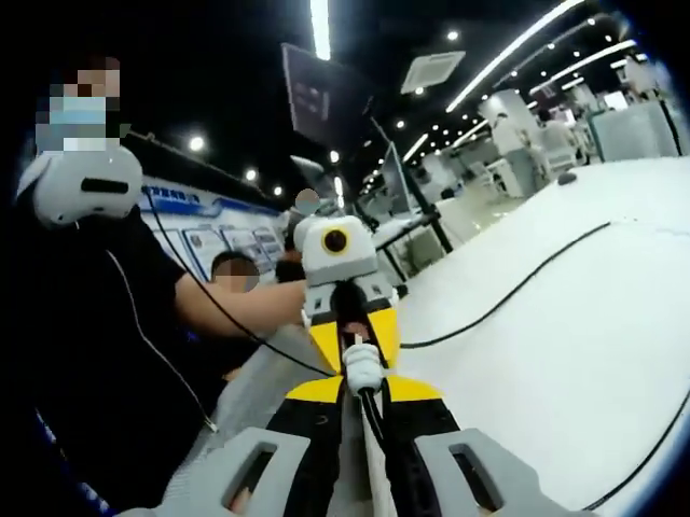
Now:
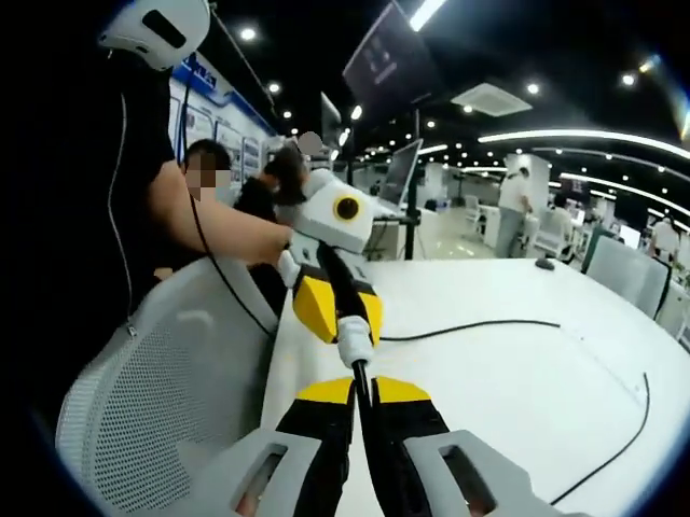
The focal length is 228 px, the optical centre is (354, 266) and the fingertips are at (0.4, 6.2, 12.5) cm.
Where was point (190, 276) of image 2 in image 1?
[255, 368]
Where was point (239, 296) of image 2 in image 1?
[311, 366]
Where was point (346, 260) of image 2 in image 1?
[363, 285]
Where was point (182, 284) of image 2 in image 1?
[251, 377]
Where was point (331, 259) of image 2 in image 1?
[346, 293]
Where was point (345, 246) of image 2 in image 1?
[359, 272]
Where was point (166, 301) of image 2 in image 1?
[243, 396]
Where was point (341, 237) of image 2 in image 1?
[350, 267]
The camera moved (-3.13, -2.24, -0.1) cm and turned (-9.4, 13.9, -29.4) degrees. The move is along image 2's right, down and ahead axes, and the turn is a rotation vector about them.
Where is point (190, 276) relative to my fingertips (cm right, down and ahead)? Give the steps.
In image 1: (255, 368)
Lens distortion: too large to triangulate
Depth by eye ≈ 24.0 cm
Right of the camera ≈ -21.4 cm
Down from the camera ≈ 1.3 cm
Offset = (right, down, depth) - fingertips = (-21.4, 1.3, 24.0) - (0.4, 6.2, 12.5) = (-21.8, -4.9, 11.5) cm
Is that point where the fingertips would close? no
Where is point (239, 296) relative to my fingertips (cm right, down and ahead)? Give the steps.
In image 1: (311, 366)
Lens distortion: too large to triangulate
Depth by eye ≈ 32.1 cm
Right of the camera ≈ -17.9 cm
Down from the camera ≈ 4.8 cm
Offset = (right, down, depth) - fingertips = (-17.9, 4.8, 32.1) - (0.4, 6.2, 12.5) = (-18.3, -1.4, 19.6) cm
Is that point where the fingertips would close? no
